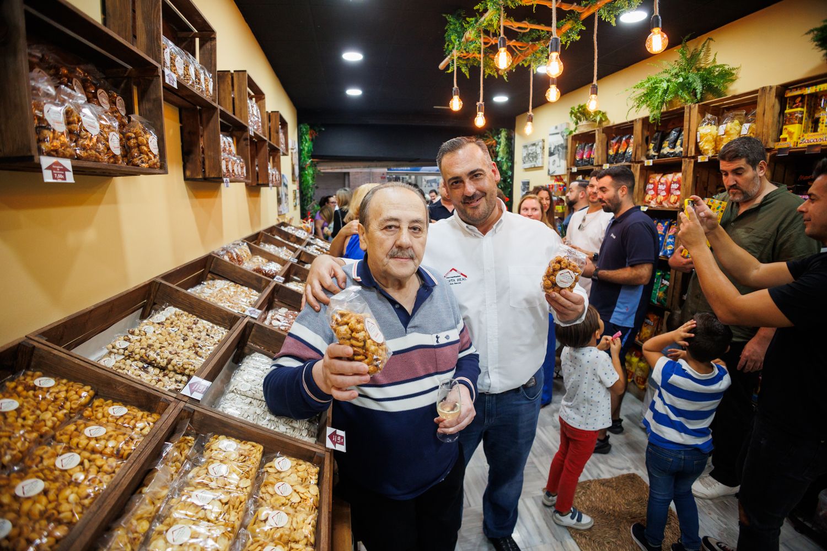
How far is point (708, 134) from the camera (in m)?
3.40
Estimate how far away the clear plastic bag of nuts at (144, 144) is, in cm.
147.4
